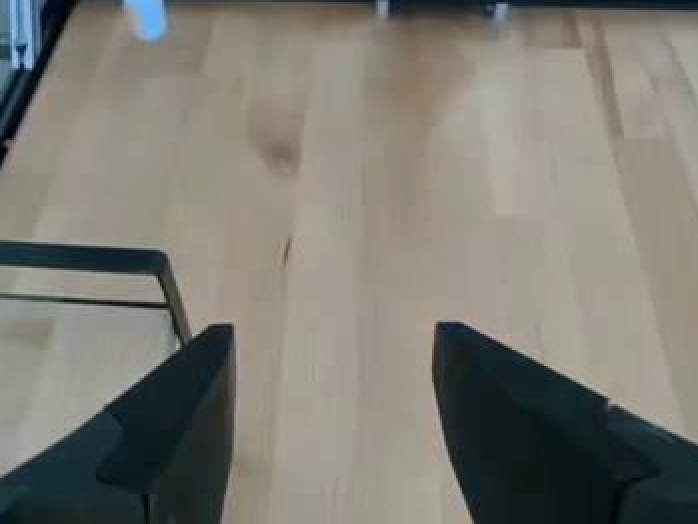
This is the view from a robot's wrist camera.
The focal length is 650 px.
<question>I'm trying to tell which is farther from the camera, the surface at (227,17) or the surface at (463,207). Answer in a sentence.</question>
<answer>Between the surface at (227,17) and the surface at (463,207), the object deeper in the scene is the surface at (227,17).</answer>
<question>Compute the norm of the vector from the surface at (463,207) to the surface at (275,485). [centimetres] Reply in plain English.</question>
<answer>Straight-line distance, the surface at (463,207) to the surface at (275,485): 23.7 cm.</answer>
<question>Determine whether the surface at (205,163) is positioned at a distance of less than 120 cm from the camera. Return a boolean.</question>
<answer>true</answer>
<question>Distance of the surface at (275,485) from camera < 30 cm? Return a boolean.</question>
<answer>false</answer>
